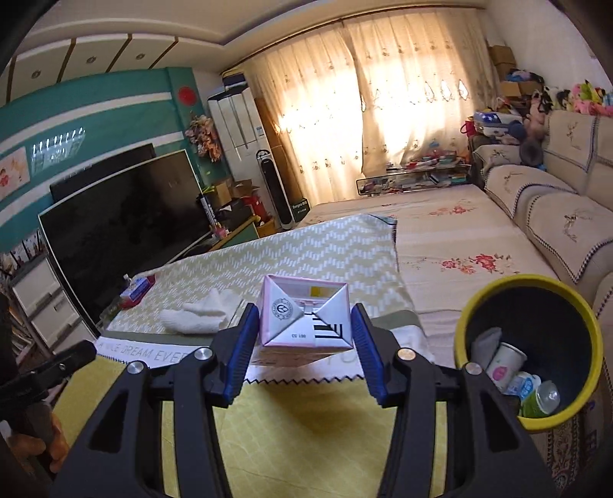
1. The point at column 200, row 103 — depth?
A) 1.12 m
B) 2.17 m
B) 2.17 m
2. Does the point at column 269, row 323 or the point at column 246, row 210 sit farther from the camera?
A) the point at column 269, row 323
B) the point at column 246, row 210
B) the point at column 246, row 210
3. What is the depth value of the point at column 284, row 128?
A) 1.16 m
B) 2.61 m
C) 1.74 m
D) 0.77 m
B) 2.61 m
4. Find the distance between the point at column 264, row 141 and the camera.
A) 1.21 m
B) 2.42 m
B) 2.42 m
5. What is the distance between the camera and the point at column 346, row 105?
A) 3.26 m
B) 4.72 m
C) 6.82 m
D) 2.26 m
D) 2.26 m
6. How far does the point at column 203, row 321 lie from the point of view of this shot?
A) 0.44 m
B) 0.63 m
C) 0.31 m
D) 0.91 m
C) 0.31 m
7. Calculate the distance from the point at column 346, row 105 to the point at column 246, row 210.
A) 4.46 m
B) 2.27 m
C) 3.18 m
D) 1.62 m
D) 1.62 m
